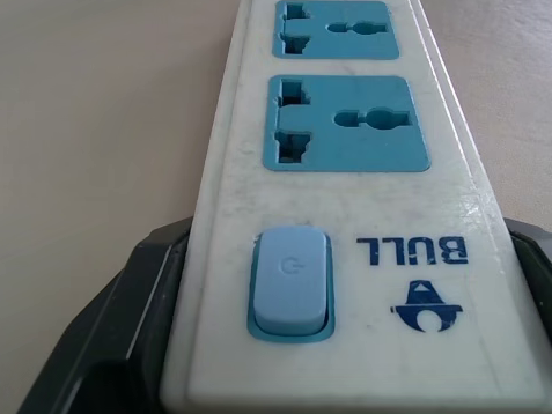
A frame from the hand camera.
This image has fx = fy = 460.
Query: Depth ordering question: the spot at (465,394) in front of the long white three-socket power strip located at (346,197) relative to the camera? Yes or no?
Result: Yes
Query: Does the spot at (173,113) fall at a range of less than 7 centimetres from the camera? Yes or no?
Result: No
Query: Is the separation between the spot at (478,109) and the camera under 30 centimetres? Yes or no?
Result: Yes
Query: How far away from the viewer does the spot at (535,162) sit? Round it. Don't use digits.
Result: Thirteen centimetres
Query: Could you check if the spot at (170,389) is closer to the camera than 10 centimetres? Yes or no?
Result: Yes
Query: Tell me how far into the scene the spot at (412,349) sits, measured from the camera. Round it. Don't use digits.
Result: Six centimetres
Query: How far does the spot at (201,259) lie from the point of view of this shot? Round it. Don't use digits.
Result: Eight centimetres
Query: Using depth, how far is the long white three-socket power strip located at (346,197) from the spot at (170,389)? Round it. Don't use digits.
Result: Four centimetres
